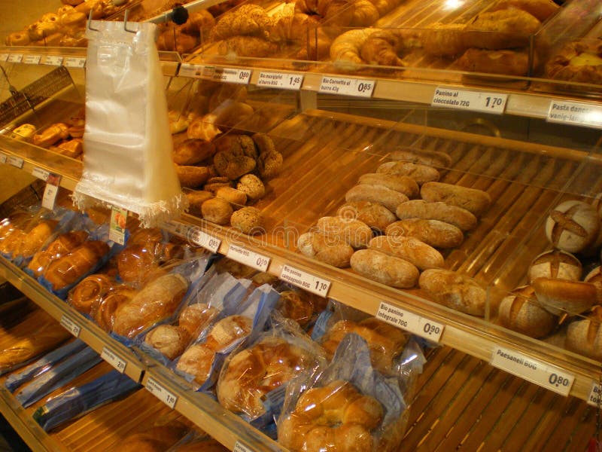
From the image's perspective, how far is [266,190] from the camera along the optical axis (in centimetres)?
157

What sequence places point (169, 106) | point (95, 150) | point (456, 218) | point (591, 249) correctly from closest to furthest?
point (591, 249)
point (456, 218)
point (95, 150)
point (169, 106)

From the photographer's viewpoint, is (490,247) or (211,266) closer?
(490,247)

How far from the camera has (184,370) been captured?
4.29 ft

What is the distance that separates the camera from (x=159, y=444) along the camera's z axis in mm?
1560

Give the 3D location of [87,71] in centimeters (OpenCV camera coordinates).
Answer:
(-59, -42, 131)

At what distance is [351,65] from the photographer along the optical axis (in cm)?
107

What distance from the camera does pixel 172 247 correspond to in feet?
5.87

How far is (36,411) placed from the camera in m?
1.79

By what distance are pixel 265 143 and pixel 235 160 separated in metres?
0.13

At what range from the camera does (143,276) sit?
1725mm

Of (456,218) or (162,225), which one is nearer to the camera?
(456,218)

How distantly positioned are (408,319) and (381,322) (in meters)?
0.34

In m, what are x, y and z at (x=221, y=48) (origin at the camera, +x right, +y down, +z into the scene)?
(-0.24, -0.53, 1.43)

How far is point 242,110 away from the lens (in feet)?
5.79

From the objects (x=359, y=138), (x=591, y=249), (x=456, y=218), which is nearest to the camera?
(x=591, y=249)

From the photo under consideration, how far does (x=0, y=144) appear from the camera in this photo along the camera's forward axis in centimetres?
222

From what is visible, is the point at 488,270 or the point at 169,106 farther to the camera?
the point at 169,106

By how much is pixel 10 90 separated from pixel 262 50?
1950mm

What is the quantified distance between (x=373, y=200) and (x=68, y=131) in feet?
5.21

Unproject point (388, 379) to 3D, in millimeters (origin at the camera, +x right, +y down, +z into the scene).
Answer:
(209, 366, 1143)

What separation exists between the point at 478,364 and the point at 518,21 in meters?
0.91

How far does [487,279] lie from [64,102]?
8.06 feet
